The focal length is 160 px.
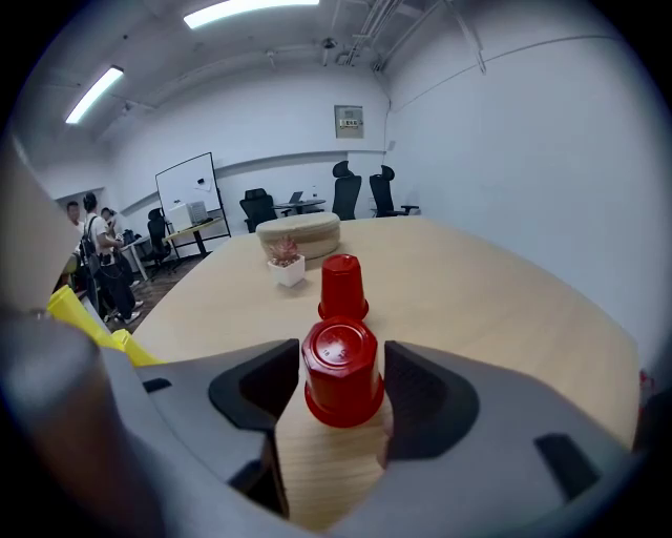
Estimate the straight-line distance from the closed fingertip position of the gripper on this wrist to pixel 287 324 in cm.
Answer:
12.3

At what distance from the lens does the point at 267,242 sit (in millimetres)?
351

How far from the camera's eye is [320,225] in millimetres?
351

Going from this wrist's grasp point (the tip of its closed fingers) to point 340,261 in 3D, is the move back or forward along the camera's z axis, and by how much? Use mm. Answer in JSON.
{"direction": "forward", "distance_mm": 89}

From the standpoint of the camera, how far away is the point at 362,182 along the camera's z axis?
8.202 feet

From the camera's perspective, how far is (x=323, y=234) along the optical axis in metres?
0.368

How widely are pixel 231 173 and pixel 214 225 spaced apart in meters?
0.883

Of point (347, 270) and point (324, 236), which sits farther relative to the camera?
point (324, 236)

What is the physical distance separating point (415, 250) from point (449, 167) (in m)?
1.588

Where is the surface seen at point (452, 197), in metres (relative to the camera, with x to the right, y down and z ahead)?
(1.146, -0.705, 1.362)

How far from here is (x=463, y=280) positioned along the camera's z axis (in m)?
0.265

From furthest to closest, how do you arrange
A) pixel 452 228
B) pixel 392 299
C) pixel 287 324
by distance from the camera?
pixel 452 228
pixel 392 299
pixel 287 324

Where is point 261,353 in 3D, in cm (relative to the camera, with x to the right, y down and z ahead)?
(-4.1, 4.6, 7.0)

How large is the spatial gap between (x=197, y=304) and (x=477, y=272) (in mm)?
580

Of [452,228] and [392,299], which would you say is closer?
[392,299]

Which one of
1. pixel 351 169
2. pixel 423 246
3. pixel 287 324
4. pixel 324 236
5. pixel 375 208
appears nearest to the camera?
pixel 287 324

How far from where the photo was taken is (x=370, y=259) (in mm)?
367

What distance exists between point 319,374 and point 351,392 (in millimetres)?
23

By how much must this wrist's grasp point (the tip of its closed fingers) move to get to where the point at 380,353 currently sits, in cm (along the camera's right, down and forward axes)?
(5.1, 4.5, 5.2)

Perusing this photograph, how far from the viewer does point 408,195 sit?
6.804ft

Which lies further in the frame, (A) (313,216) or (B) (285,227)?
(A) (313,216)

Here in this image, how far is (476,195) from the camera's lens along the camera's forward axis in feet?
3.550

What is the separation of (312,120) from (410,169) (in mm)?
1636

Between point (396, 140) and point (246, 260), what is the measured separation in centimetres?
272.8

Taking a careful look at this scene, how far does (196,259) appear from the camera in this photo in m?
2.394

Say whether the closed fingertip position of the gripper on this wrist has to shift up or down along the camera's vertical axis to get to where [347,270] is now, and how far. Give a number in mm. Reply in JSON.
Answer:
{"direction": "up", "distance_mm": 47}

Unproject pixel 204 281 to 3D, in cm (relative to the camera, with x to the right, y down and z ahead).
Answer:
(-33.7, 3.9, 31.8)
